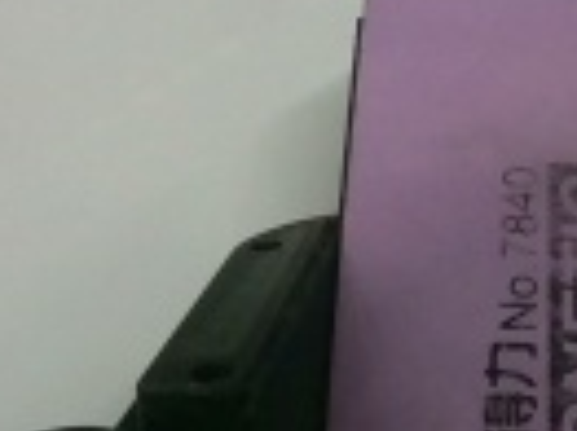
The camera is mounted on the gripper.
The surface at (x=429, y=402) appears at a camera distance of 3.2 inches.
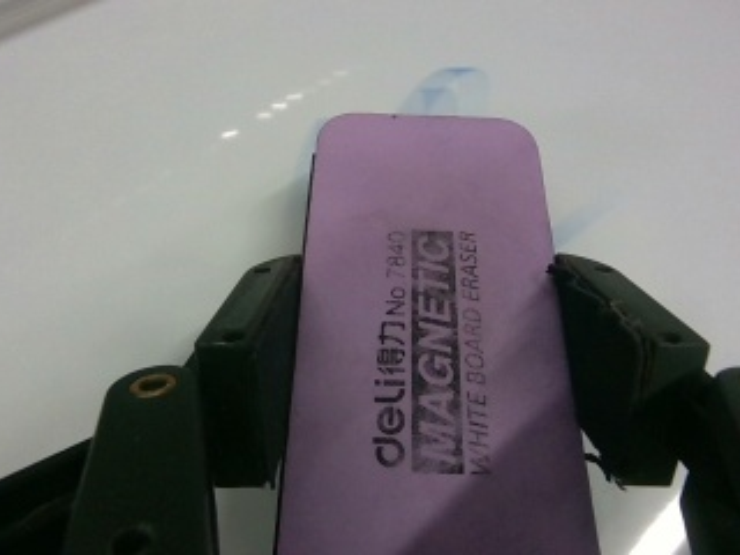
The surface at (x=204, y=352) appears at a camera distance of 2.6 inches.
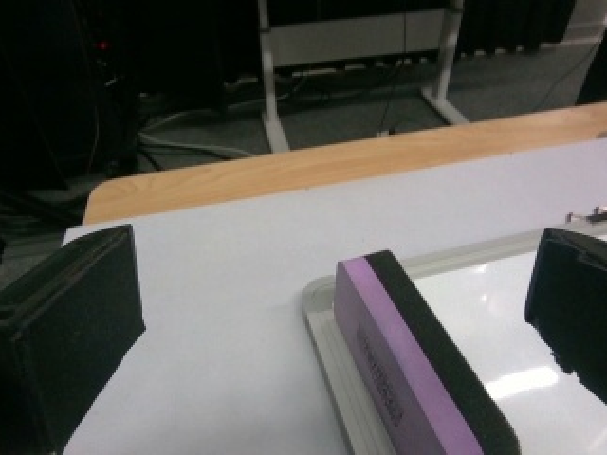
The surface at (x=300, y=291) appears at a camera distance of 10.7 inches.
